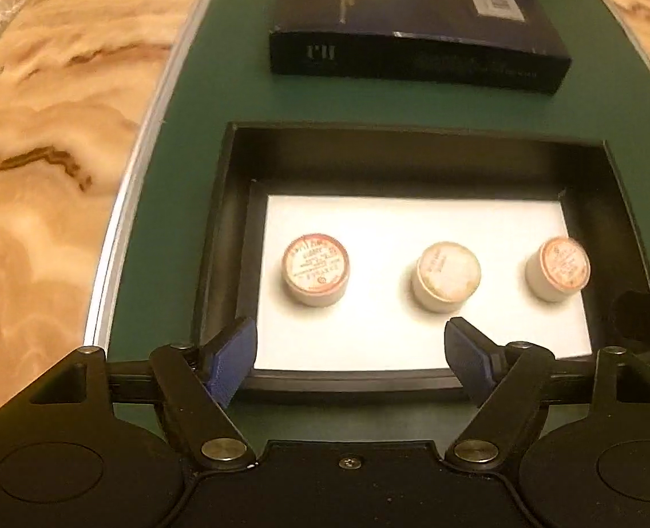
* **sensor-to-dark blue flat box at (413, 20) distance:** 31 cm.
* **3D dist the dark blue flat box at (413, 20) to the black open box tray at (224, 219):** 24 cm.
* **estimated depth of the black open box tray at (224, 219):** 23 cm.
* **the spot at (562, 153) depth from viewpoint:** 26 cm.
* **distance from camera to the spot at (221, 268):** 23 cm.
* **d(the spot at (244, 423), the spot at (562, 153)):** 27 cm.
